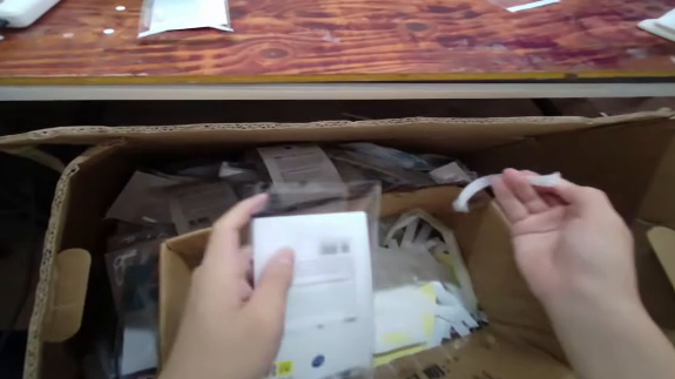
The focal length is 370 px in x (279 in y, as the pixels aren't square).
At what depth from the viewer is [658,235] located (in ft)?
1.414

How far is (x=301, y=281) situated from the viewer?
0.275 metres

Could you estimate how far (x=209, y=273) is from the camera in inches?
9.33

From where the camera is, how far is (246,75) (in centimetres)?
33.6

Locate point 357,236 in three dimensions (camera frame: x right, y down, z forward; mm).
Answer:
(14, 43, 299)

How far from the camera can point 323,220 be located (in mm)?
290

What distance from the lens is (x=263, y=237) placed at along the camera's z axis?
0.269m

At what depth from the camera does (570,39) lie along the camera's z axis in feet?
1.402

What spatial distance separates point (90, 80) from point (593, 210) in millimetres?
434

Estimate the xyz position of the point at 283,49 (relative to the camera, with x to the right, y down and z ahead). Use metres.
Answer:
(-0.058, -0.194, 0.357)

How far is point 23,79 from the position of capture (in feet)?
0.994

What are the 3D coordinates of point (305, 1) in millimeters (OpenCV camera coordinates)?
(-40, -321, 415)

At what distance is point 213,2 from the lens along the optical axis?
386mm
